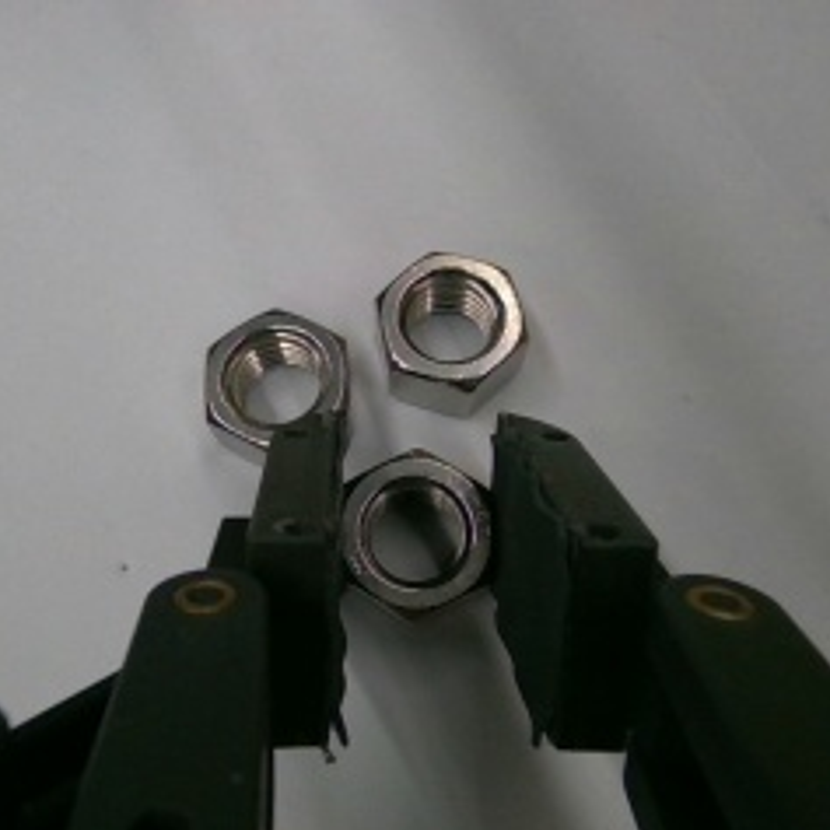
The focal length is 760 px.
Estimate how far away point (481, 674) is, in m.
0.11
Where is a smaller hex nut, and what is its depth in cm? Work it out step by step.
Position in the image: (418, 488)
Opposite edges: (384, 463), (453, 601)
Apparent size = sqrt((453 - 384)^2 + (601 - 463)^2) = 154 px
Actual size ≈ 1.8 cm
Depth = focal length * actual size / apparent size = 760 * 1.8 / 154 = 8.9 cm
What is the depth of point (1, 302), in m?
0.13
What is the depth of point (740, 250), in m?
0.13
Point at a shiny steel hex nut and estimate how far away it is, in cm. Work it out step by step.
Position in the image: (453, 285)
Opposite edges: (453, 257), (453, 415)
Apparent size = 415 - 257 = 158 px
Actual size ≈ 2.4 cm
Depth = focal length * actual size / apparent size = 760 * 2.4 / 158 = 11.5 cm
